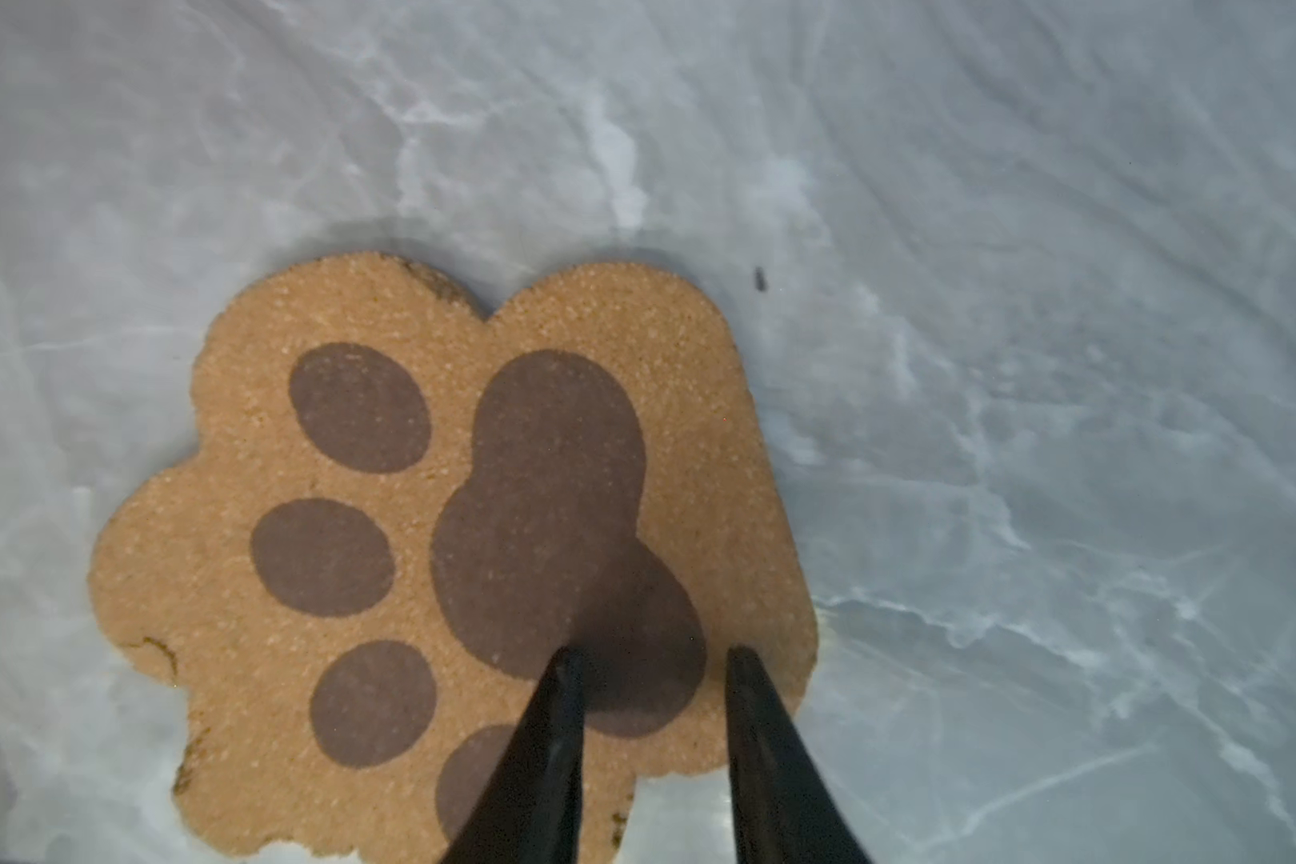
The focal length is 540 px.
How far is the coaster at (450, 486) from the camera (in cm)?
9.9
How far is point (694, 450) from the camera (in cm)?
9.9
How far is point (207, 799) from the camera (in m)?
0.102
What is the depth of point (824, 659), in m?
0.107
